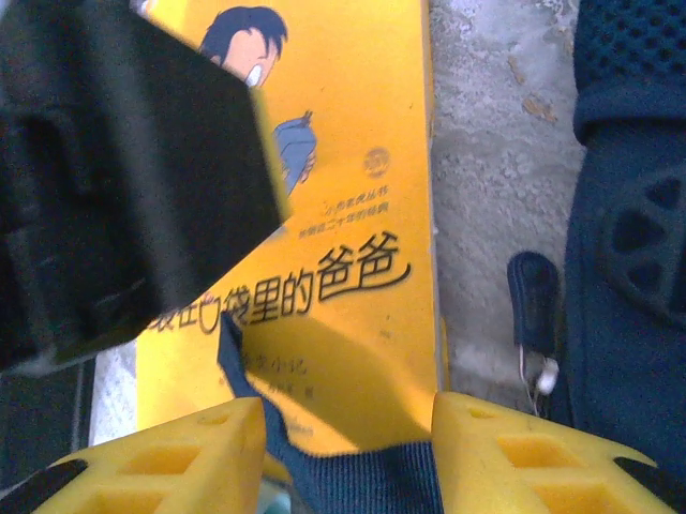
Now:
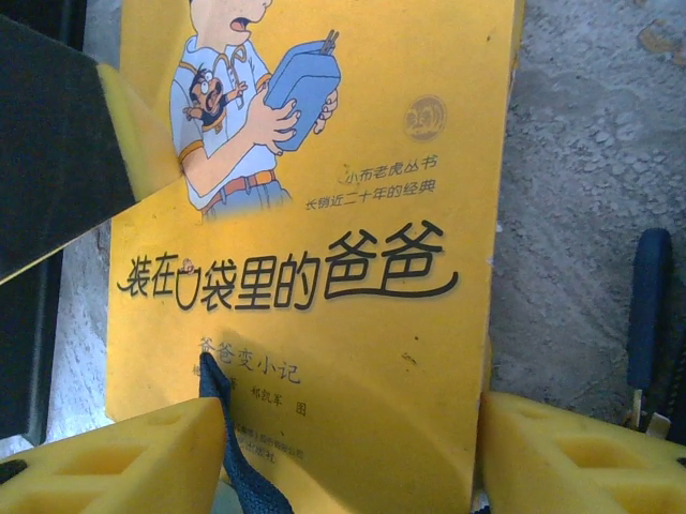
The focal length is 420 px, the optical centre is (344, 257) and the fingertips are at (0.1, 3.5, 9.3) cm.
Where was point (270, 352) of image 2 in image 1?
[281, 353]
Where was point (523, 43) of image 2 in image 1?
[448, 111]
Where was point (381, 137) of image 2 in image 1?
[348, 179]
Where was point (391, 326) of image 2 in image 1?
[369, 312]
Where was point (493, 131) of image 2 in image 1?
[421, 165]
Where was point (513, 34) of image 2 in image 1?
[426, 100]
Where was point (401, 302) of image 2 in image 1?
[374, 292]
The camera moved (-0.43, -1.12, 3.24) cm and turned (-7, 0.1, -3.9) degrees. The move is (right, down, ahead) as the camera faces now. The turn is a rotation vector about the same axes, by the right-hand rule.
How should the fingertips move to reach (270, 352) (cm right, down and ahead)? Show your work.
Same point in image 1: (281, 353)
Lens distortion: small
Without the rotation = (281, 353) rotated by (7, -0.1, 3.9) degrees = (277, 296)
Parallax in y = 296 − 352 = -56 px
Pixels from centre = 296 − 257 = 39 px
Depth = (focal length × move down − pixels from centre × move ahead) ÷ parallax = (420 × (-1.12) − 39 × 3.24) ÷ (-56) = (-470.4 − 126.36) ÷ (-56) = -596.76 ÷ (-56) = 10.7 cm
Right of the camera = (x − centre x) × depth ÷ focal length = (270 − 344) × 10.7 ÷ 420 = -1.9 cm
Down from the camera = (y − centre y) × depth ÷ focal length = (352 − 257) × 10.7 ÷ 420 = 2.4 cm
Offset = (right, down, depth) − fingertips = (-1.9, 2.4, 10.7) − (0.1, 3.5, 9.3) = (-2.0, -1.1, 1.4) cm
Between the fingers? no
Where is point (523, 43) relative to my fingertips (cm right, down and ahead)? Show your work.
Same point in image 1: (448, 111)
Lens distortion: small
Without the rotation = (448, 111) rotated by (7, -0.1, 3.9) degrees = (465, 59)
Parallax in x = 465 − 523 = -58 px
Pixels from centre = 465 − 344 = 121 px
Depth = (focal length × move right − pixels from centre × move ahead) ÷ parallax = (420 × (-0.43) − 121 × 3.24) ÷ (-58) = (-180.6 − 392.04) ÷ (-58) = -572.64 ÷ (-58) = 9.9 cm
Right of the camera = (x − centre x) × depth ÷ focal length = (523 − 344) × 9.9 ÷ 420 = 4.2 cm
Down from the camera = (y − centre y) × depth ÷ focal length = (43 − 257) × 9.9 ÷ 420 = -5.0 cm
Offset = (right, down, depth) − fingertips = (4.2, -5.0, 9.9) − (0.1, 3.5, 9.3) = (4.1, -8.5, 0.6) cm
Between the fingers? no
